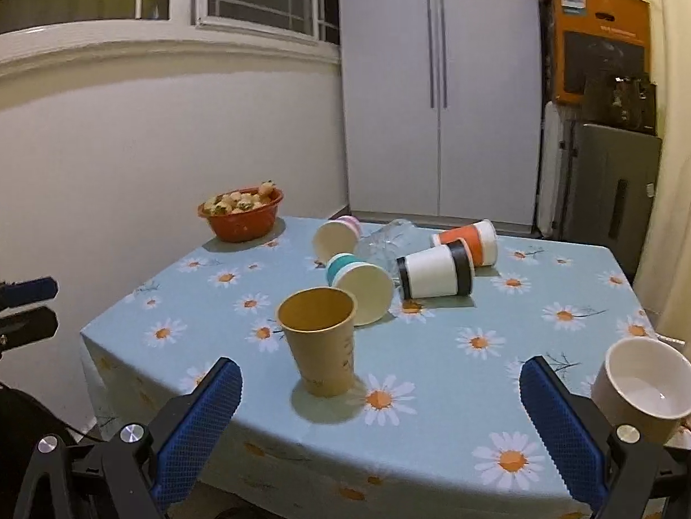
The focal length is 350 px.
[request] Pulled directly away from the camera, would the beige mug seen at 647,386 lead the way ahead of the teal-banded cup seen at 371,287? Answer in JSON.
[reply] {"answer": "no"}
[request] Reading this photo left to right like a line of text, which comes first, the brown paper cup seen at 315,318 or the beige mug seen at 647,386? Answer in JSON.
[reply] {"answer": "the brown paper cup"}
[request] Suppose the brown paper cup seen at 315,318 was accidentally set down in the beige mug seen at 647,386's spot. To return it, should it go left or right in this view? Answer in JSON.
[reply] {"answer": "left"}
